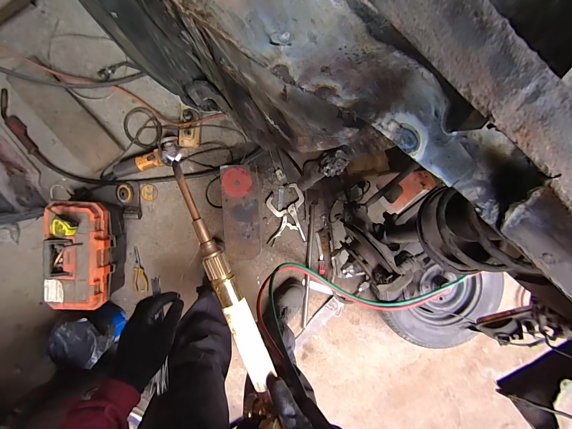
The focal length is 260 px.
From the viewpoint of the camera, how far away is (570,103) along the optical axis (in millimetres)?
116

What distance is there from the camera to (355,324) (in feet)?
4.07

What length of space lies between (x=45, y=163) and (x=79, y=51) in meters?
0.49

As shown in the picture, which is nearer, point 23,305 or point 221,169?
point 221,169

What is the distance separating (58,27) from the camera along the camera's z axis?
1072 mm

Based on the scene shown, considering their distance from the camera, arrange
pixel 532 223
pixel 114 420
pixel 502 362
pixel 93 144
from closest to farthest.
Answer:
pixel 532 223 < pixel 114 420 < pixel 93 144 < pixel 502 362

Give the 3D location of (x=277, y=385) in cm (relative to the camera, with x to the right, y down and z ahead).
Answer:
(-0.9, 18.2, 27.6)

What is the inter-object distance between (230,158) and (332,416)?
53.47 inches

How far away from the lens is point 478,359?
134.1 centimetres

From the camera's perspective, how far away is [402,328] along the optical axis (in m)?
1.10

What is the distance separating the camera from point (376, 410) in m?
1.31

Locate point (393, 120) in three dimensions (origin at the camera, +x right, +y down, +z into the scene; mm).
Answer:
(73, -63, 176)

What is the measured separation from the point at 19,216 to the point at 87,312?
0.44 m

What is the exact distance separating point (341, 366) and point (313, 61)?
4.502 feet

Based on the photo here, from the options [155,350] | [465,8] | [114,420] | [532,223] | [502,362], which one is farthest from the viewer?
[502,362]

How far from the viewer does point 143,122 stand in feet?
3.61

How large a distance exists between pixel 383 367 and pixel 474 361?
494 mm

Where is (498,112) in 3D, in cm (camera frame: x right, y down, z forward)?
(9.9, -4.8, 12.1)

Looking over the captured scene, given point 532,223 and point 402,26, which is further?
point 532,223

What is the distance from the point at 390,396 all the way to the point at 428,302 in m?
0.57

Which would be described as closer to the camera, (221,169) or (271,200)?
(221,169)

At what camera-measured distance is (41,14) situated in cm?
103.4

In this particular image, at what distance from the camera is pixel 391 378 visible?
1.29 m
